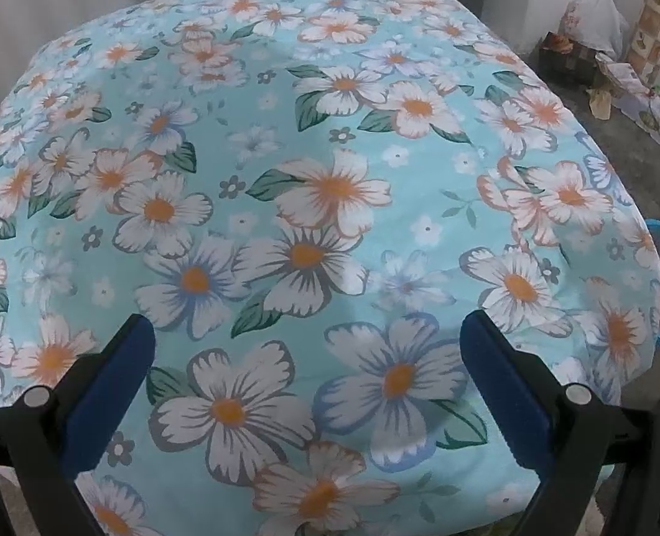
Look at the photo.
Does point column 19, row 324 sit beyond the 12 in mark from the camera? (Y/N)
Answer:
N
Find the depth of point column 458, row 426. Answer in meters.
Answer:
0.149 m
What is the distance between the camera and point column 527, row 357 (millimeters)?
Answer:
86 mm
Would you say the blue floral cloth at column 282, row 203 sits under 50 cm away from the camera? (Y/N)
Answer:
Y
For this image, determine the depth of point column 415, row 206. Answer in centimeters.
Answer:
22.0 cm
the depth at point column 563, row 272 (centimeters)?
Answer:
20.0 cm
